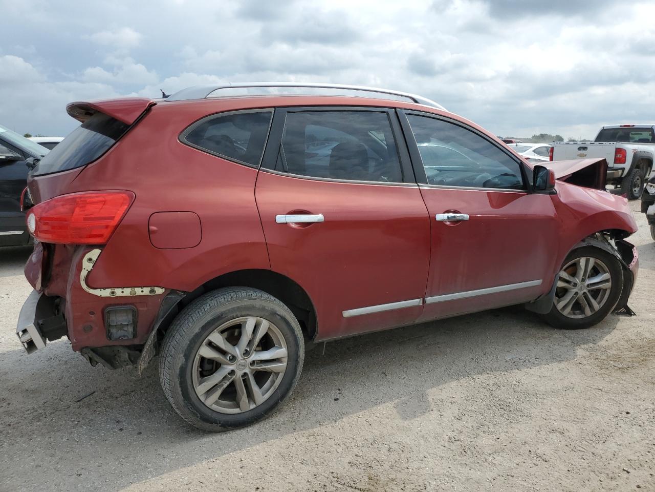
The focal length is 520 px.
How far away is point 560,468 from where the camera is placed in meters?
2.55

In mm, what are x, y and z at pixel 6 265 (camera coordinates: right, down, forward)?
(-4201, 251, 6793)

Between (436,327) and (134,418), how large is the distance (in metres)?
2.49

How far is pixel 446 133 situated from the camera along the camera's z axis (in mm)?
3619

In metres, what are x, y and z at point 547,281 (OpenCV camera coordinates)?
(1.70, 0.27, 4.00)

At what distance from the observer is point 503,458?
262 centimetres

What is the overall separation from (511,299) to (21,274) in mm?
5643

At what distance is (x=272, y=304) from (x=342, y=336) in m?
0.61

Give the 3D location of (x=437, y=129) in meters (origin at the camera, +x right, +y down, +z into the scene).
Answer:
(0.76, -0.80, 3.58)

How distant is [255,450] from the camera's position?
2.71m

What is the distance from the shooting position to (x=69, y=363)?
12.4 feet

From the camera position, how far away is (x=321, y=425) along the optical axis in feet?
9.66

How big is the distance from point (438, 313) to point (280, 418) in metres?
1.29

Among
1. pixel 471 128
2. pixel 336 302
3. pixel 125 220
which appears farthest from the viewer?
pixel 471 128

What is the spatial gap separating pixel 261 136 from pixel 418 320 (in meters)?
1.60

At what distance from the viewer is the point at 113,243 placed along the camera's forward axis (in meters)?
2.49

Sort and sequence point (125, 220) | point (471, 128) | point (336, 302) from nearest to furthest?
1. point (125, 220)
2. point (336, 302)
3. point (471, 128)

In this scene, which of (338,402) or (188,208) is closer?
(188,208)

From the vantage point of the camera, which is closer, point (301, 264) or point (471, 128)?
point (301, 264)

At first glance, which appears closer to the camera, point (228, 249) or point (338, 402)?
point (228, 249)

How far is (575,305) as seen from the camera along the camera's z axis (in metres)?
4.35

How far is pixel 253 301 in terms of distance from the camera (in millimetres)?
2795

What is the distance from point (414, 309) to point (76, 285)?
2019mm
